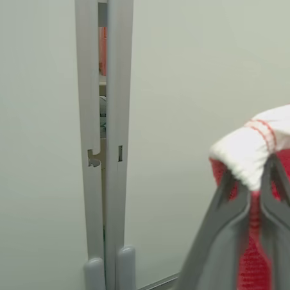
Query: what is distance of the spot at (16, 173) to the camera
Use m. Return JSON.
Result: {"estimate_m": 0.574}
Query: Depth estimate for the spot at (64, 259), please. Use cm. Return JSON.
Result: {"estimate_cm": 70.1}
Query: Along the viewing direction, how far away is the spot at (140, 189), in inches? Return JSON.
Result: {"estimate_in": 27.3}
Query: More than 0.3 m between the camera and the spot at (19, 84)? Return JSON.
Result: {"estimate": true}
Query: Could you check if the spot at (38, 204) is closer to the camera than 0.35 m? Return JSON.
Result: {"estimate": false}
